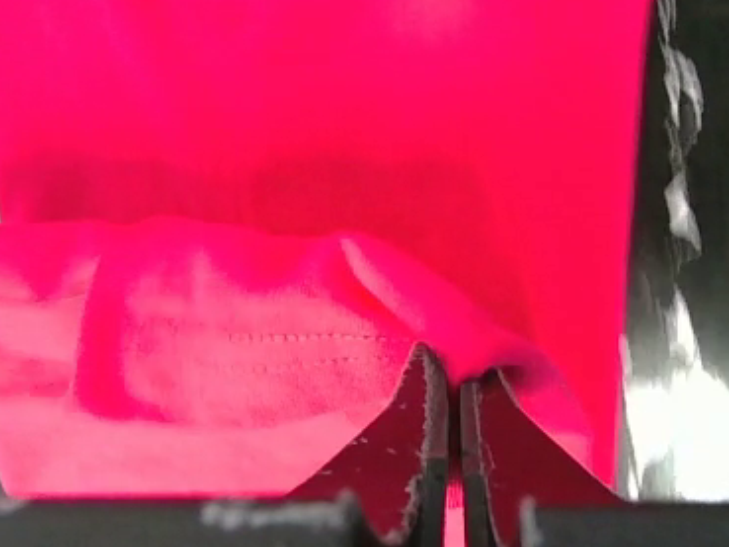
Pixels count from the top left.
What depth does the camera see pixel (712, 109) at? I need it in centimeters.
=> 18.7 centimeters
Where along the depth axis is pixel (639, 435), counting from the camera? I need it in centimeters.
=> 21.8 centimeters
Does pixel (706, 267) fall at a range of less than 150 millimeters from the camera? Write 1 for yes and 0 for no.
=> 0
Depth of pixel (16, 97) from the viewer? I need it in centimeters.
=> 26.8 centimeters
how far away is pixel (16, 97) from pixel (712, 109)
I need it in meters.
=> 0.218 meters
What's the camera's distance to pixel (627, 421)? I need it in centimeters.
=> 21.9 centimeters
